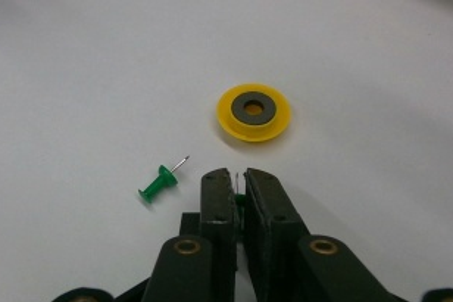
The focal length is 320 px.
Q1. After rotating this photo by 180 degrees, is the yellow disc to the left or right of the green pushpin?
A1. left

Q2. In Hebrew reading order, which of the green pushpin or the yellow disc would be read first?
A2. the yellow disc

